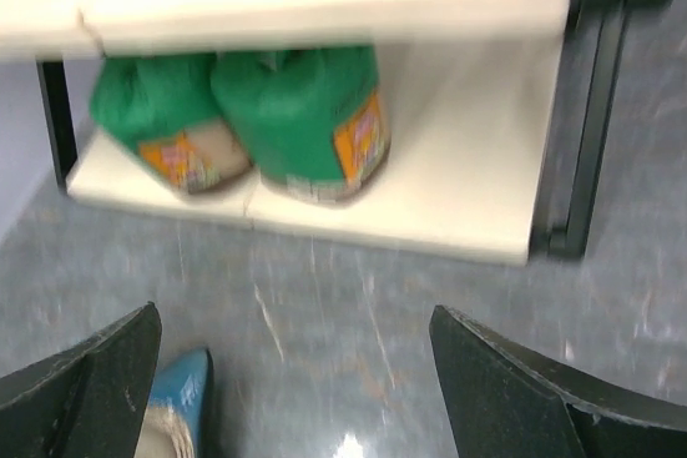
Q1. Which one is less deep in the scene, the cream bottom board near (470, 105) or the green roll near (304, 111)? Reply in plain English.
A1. Of the cream bottom board near (470, 105) and the green roll near (304, 111), nearest the camera position is the green roll.

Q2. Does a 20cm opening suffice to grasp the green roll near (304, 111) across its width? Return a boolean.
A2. True

